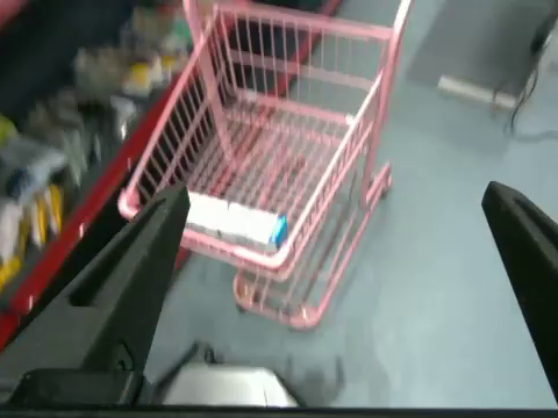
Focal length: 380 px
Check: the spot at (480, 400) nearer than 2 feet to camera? No.
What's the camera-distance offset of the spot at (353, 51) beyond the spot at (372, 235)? 1.1 feet.
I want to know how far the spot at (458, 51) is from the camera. 5.1 feet.
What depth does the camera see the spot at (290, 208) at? 4.5 feet.
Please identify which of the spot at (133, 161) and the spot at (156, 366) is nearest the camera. The spot at (133, 161).
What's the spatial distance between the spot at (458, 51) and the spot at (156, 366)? 5.5 feet.
